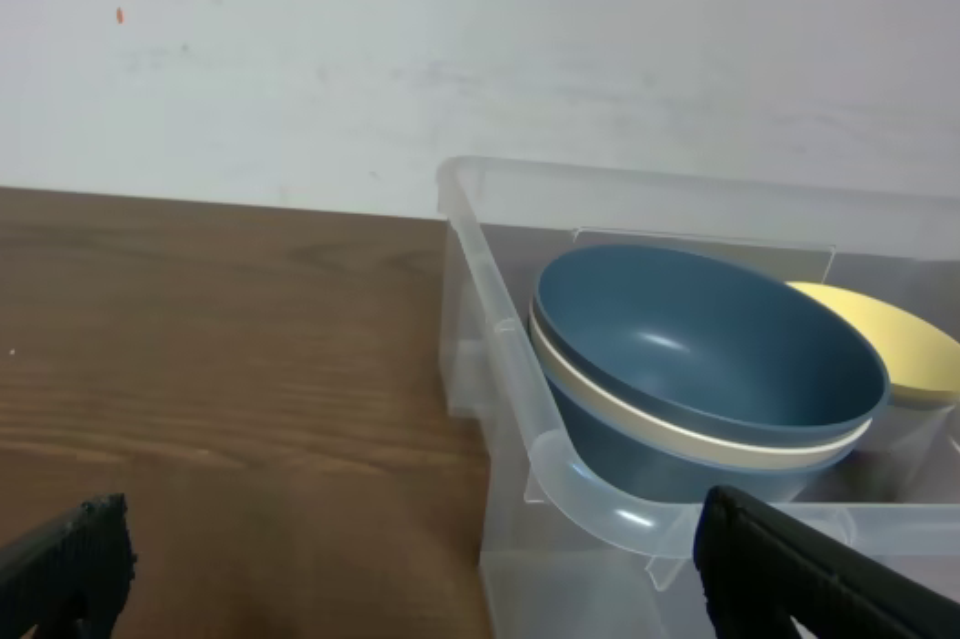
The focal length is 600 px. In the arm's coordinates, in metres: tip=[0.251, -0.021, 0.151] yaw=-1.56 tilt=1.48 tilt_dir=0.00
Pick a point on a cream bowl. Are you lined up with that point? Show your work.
Cream bowl: pixel (668, 431)
Going straight down, the gripper lands: below the picture
Gap right in the picture ≈ 0.122 m
Gap up in the picture ≈ 0.120 m
Picture right, in the arm's axes = (cos(yaw), sin(yaw)) = (cos(-1.56), sin(-1.56)) = (0.011, -1.000)
Picture up, in the arm's axes = (-sin(yaw), cos(yaw)) = (1.000, 0.011)
Move = gap right * picture right + gap up * picture up = 0.122 * (0.011, -1.000) + 0.120 * (1.000, 0.011) = (0.121, -0.121) m
Target = tip + move = (0.251, -0.021) + (0.121, -0.121) = (0.372, -0.142) m
Length of the move = sqrt(0.121^2 + (-0.121)^2) = 0.171 m
Lined up (within 0.02 m)? 0.171 >= 0.02, so no
